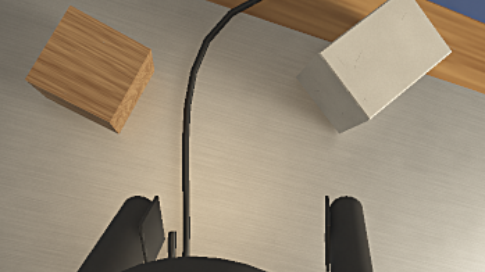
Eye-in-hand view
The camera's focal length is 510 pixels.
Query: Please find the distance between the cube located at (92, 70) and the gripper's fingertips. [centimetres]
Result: around 11.3 centimetres
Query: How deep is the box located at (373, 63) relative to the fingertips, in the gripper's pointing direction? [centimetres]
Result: around 9.9 centimetres
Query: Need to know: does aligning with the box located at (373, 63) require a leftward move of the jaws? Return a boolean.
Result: false
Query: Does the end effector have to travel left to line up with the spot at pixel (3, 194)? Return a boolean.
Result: true
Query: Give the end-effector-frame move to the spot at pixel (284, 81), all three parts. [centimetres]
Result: 0.8 centimetres right, 1.5 centimetres up, 13.5 centimetres forward
